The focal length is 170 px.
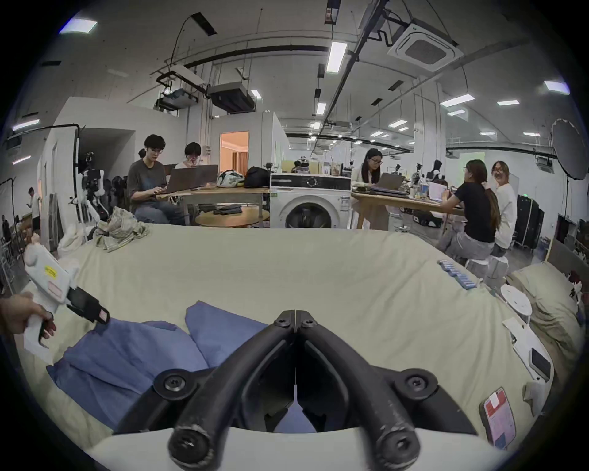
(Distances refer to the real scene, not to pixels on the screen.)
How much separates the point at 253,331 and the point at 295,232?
2.004 ft

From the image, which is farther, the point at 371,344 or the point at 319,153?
the point at 319,153

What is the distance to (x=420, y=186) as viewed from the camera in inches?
52.72

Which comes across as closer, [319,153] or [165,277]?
[165,277]

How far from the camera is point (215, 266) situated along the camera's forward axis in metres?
0.51

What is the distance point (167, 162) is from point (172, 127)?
1216 millimetres

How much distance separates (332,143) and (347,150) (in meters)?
0.71

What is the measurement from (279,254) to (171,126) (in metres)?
6.18

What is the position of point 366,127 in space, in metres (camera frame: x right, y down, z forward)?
(3.314, -4.973, 6.603)

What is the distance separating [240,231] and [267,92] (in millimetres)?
7845

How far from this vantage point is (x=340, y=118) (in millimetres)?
6729

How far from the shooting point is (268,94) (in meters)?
5.84

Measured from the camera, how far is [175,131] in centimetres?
413.4

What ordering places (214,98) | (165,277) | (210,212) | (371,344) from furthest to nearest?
1. (214,98)
2. (210,212)
3. (165,277)
4. (371,344)

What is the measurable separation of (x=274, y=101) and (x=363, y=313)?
8291 millimetres

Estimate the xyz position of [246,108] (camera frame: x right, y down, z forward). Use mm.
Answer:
(-1612, -4250, 4694)

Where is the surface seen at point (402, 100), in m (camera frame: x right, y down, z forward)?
(4.203, -5.272, 4.556)

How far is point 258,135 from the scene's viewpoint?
207.16 inches

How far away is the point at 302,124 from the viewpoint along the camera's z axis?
6.70 metres

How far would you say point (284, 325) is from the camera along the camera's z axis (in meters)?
0.09

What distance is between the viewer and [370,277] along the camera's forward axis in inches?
18.59

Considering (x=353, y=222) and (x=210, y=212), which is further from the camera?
(x=210, y=212)

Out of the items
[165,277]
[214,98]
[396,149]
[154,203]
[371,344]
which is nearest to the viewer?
[371,344]
